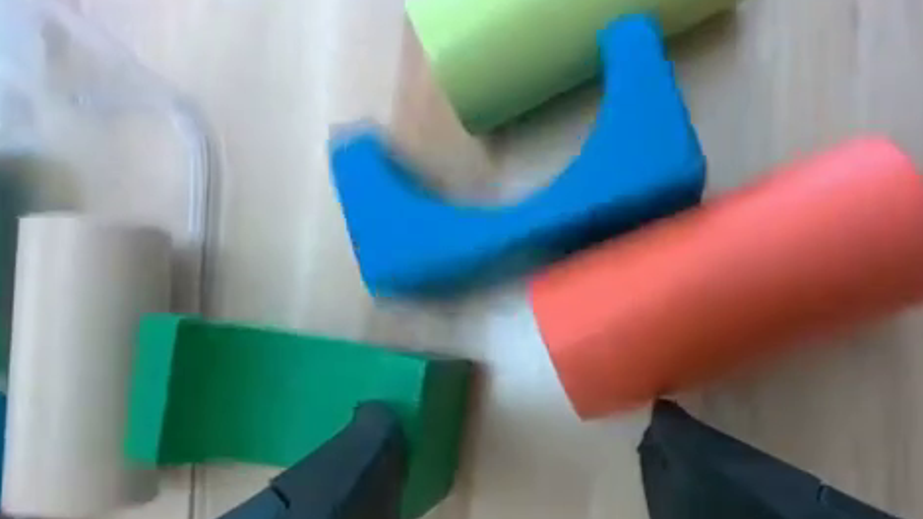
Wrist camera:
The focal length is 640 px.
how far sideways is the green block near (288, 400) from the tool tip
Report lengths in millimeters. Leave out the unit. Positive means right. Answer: -38
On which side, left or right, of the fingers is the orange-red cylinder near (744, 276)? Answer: right
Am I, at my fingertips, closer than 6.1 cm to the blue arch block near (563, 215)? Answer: yes
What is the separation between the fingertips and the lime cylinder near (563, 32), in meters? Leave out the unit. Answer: 0.064
